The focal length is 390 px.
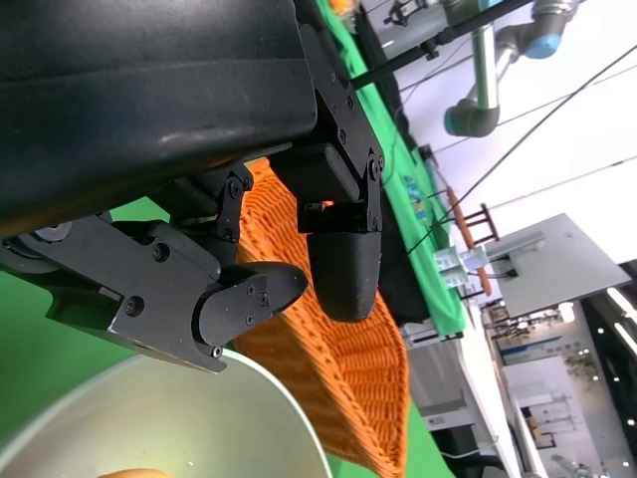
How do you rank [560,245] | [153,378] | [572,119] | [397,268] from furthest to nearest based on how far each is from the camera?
[572,119] → [560,245] → [397,268] → [153,378]

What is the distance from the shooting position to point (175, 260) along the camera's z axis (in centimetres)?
8.8

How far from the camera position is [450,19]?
124.1 cm

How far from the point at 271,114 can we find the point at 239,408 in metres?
0.188

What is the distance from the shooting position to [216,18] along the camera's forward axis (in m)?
0.062

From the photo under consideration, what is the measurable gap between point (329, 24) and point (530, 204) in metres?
1.507

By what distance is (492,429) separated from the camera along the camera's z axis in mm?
1152

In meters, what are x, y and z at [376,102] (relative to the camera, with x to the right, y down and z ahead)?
(0.122, -0.328, 0.927)

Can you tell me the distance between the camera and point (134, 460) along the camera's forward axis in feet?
0.617

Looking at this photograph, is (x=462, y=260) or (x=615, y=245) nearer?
(x=462, y=260)

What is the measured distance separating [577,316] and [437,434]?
4.672m

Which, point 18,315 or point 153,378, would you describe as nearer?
point 153,378

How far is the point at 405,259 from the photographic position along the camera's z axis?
3.093 ft

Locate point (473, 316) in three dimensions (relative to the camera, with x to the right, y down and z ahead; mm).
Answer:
(570, 294, 1500)

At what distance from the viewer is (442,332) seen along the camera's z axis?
39.05 inches

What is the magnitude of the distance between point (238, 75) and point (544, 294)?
1378mm

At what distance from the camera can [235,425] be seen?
21.9 cm

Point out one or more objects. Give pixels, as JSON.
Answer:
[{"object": "basket", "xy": [328, 350]}]
